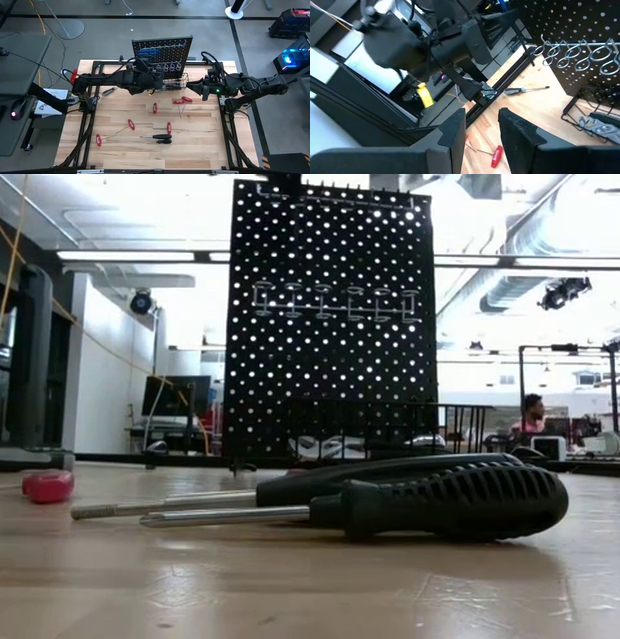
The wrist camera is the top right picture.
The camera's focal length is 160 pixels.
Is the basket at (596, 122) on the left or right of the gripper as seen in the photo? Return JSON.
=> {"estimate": "right"}
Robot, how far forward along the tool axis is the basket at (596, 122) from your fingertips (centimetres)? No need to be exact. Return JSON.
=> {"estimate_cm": 22}
